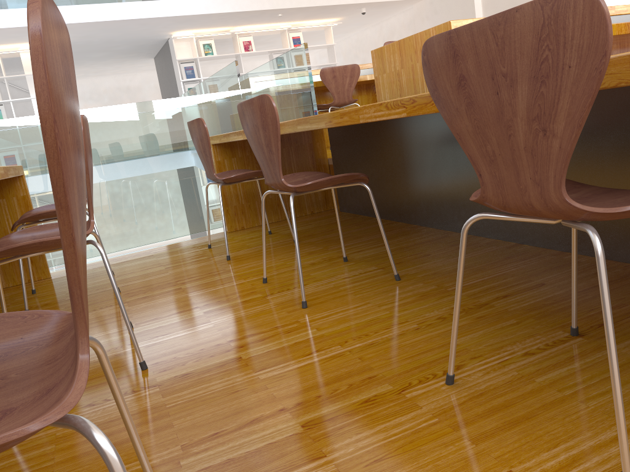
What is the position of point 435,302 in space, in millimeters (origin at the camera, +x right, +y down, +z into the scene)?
(362, 201, 1641)

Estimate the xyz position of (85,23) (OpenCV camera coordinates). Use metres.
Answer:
(-3.02, -2.79, 7.17)

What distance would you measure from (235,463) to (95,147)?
8.29ft

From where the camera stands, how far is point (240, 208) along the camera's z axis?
3449 mm

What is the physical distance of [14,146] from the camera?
9.48 ft

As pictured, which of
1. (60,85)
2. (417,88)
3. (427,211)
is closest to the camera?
(60,85)

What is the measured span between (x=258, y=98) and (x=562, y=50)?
114 cm

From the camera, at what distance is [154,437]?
1.13 meters

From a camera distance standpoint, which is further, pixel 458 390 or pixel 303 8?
pixel 303 8

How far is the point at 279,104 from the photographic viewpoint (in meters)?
3.57

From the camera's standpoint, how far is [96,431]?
44 cm

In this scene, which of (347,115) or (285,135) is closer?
(347,115)

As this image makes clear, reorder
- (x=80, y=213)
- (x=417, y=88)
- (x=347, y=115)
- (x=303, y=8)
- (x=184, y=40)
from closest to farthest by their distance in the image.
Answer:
(x=80, y=213) < (x=347, y=115) < (x=417, y=88) < (x=303, y=8) < (x=184, y=40)

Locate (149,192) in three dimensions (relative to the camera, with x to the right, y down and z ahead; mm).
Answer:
(-985, -261, 3240)

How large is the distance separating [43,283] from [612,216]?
2.74 m

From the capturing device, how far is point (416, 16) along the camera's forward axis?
9418 millimetres

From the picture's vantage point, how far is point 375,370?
126 cm

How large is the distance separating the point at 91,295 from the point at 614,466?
6.96 ft

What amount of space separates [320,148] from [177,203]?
3.27 ft

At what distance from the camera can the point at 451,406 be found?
3.49 feet

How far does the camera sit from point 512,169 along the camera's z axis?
89cm

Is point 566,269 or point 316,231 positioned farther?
point 316,231

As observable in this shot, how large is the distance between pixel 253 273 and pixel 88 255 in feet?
4.24
